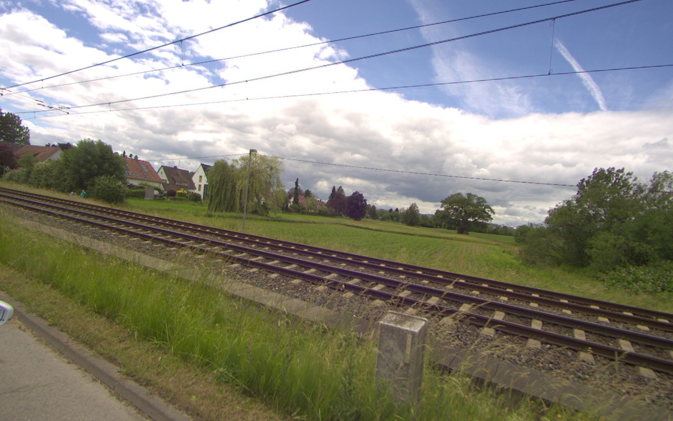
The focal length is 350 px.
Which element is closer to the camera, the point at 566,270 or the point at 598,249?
the point at 598,249

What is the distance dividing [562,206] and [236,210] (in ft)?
175

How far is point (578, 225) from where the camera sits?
107ft

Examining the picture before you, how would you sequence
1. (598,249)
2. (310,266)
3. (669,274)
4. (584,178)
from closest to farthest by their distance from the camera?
(310,266) → (669,274) → (598,249) → (584,178)

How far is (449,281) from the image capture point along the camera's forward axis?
931cm

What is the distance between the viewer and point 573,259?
107 feet

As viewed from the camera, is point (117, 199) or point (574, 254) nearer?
point (574, 254)

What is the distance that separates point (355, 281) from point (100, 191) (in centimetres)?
4306

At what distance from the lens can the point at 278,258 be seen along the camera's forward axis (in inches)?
399

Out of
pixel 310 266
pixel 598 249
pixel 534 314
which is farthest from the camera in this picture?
pixel 598 249

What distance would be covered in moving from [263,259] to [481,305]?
603 cm

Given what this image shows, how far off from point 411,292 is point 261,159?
62685 millimetres

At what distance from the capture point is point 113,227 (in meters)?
12.2

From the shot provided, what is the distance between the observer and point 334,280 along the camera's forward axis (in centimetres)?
844

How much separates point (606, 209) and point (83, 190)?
2190 inches

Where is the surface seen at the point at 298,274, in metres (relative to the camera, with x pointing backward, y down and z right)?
(-7.88, 1.20, -0.90)

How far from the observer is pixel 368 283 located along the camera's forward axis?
856cm

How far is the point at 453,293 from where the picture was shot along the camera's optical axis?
810 cm

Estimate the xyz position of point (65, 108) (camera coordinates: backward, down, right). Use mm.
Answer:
(-22487, -6980, -17709)

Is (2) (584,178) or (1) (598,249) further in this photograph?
(2) (584,178)

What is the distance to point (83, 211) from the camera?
18.8 meters

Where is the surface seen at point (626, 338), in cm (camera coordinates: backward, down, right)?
(-600, 197, 500)

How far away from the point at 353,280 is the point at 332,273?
2.52ft
